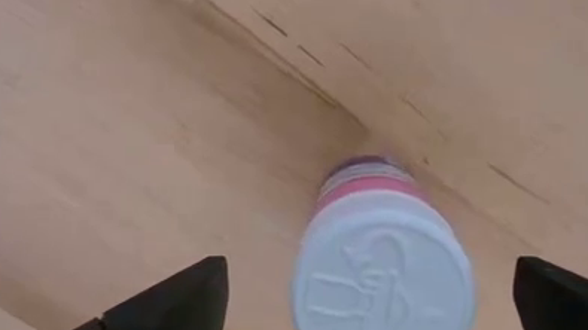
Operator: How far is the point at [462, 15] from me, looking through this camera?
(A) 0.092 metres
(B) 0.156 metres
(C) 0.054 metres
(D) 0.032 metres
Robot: B
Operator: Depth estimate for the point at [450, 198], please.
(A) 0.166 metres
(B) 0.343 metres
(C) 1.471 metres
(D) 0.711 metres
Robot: A
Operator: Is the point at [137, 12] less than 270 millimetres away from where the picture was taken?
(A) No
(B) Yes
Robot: B
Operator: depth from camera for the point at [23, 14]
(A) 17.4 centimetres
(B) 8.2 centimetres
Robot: A
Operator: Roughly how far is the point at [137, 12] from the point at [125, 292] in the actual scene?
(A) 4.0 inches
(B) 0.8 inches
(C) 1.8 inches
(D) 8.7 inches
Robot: A
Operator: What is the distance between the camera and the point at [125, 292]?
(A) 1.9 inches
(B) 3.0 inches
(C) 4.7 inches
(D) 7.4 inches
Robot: D
